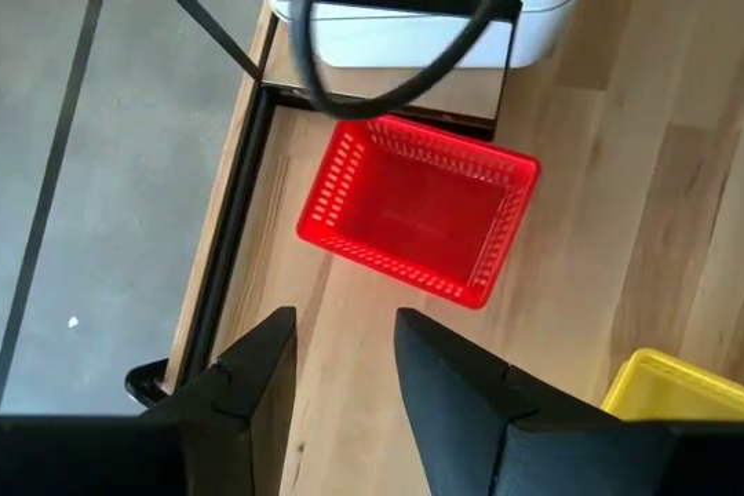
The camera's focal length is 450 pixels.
> Determine if the red basket @ 420,207 is positioned left of the end effector.
no
> if the hand moves 15 cm straight ahead, does it still fall short of the red basket @ 420,207
yes
